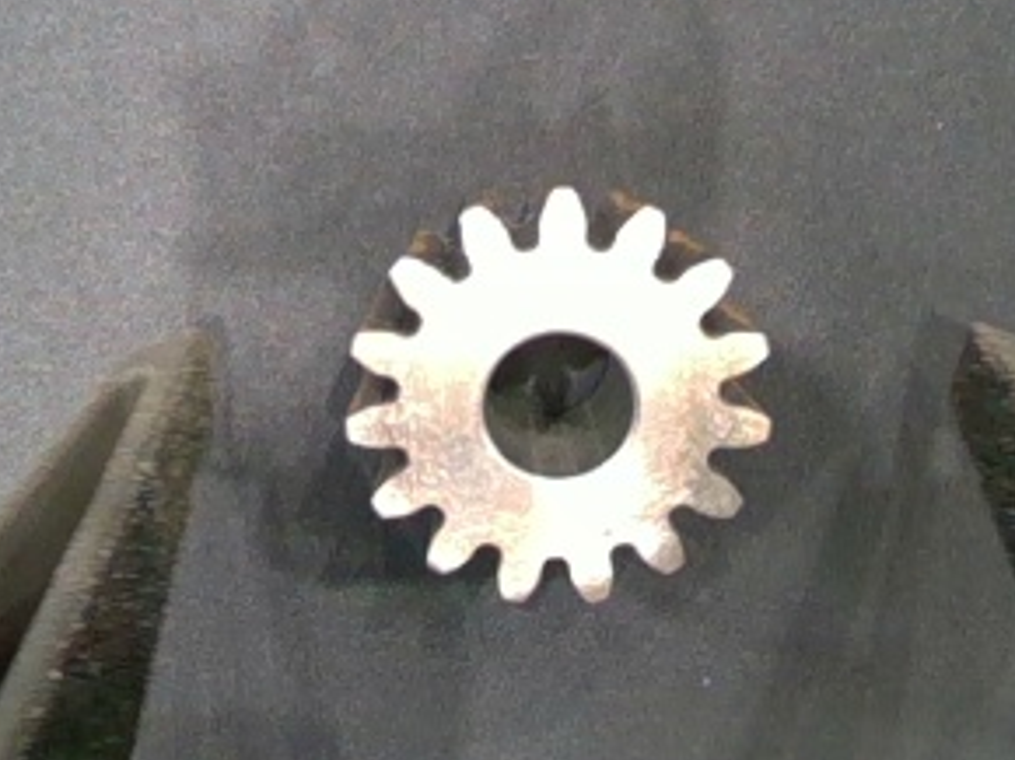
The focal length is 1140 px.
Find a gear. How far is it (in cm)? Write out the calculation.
Position in the image: (568, 302)
Opposite edges: (558, 190), (558, 558)
Size in the image = 558 - 190 = 368 px
Actual size ≈ 3.6 cm
Depth = focal length × actual size / size in the image = 1140 × 3.6 / 368 = 11.2 cm
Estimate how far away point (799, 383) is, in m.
0.136
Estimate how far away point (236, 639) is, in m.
0.145
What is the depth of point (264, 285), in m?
0.134
